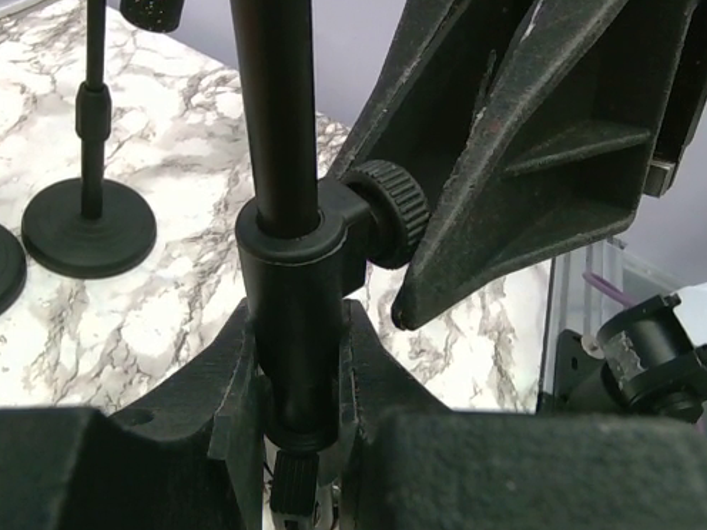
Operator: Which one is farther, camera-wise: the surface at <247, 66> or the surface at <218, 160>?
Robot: the surface at <218, 160>
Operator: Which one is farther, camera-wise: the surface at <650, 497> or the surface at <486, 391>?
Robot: the surface at <486, 391>
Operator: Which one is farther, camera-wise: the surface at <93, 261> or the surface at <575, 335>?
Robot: the surface at <575, 335>
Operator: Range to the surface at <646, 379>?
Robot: 428 mm
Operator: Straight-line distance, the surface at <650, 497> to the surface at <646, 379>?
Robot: 449 mm
